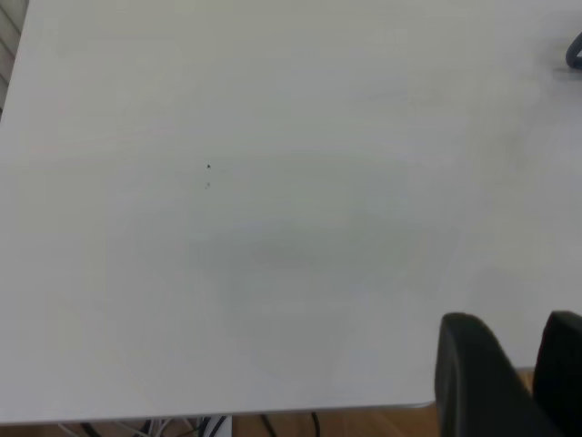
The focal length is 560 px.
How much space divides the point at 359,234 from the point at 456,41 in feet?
0.83

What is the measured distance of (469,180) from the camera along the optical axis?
0.53 m

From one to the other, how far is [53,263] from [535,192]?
441 mm

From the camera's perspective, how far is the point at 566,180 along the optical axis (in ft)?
1.72

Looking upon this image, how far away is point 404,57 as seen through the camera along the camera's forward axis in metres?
0.59

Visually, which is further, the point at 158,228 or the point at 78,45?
the point at 78,45

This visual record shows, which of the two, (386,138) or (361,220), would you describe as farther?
(386,138)

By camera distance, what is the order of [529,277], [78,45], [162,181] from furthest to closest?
[78,45] → [162,181] → [529,277]

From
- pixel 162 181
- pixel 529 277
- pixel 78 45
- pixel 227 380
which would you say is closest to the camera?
pixel 227 380

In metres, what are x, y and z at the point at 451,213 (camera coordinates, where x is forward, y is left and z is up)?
(0.512, -0.141, 0.011)

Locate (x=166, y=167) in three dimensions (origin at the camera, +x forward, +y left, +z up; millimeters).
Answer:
(538, 126, 56)

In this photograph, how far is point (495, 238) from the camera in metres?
0.50

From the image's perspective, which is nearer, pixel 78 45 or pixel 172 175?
pixel 172 175

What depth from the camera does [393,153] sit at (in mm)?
541

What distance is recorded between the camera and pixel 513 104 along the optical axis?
56.3 centimetres

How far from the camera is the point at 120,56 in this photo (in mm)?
598

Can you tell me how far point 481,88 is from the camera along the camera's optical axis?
573 millimetres

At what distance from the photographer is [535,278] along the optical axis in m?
0.48

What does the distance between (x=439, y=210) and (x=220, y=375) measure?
0.24 metres

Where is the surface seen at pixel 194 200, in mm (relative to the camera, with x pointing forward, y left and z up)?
(522, 96, 23)

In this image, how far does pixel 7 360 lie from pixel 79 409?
76mm

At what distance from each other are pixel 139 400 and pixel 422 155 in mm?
335

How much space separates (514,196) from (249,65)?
0.976ft
